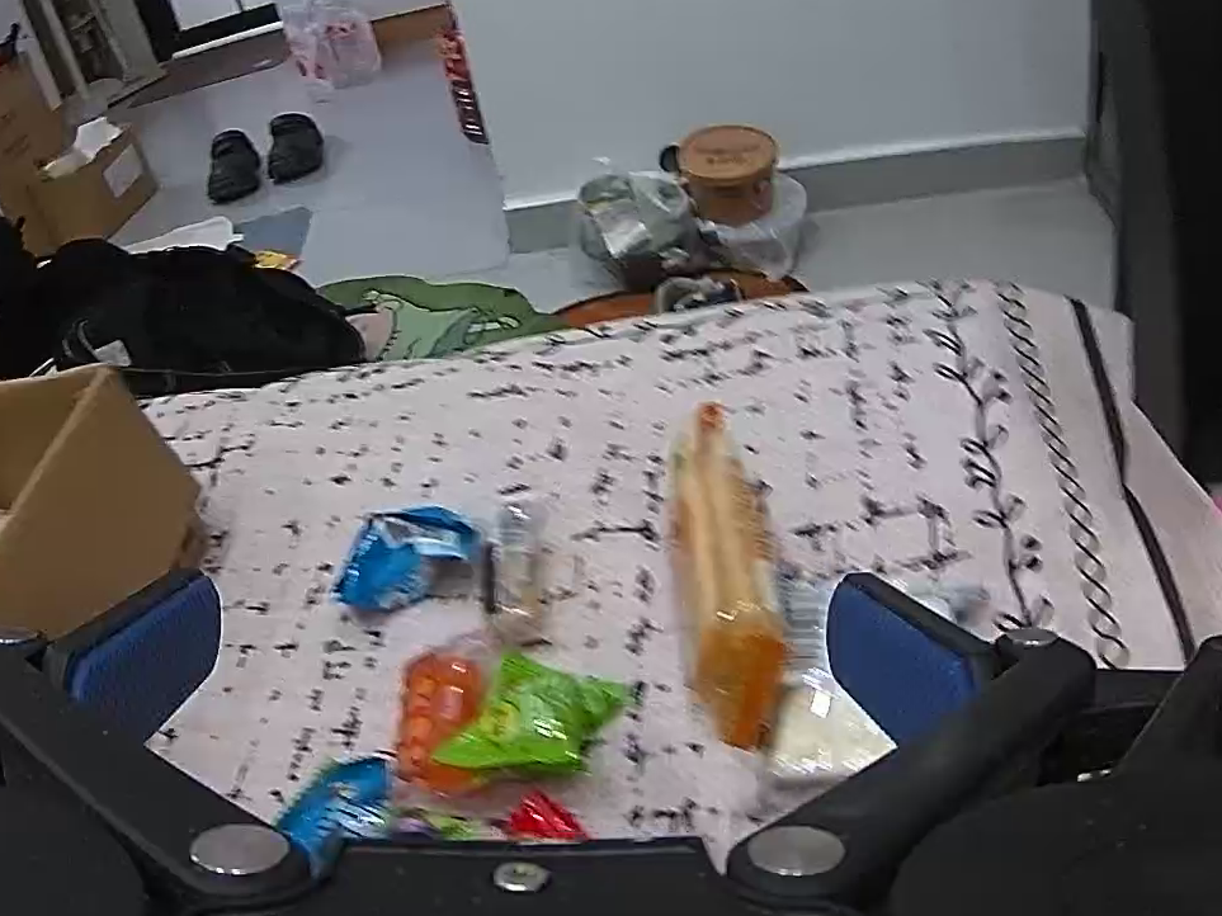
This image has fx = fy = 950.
Scanning the photo from the right edge inward, does the blue packet located at (399,552) show up earlier than the long orange-wrapped bar?
no
Listing them right to left as the camera sees them, which should I name first, the blue packet located at (399,552) or the long orange-wrapped bar?
the long orange-wrapped bar
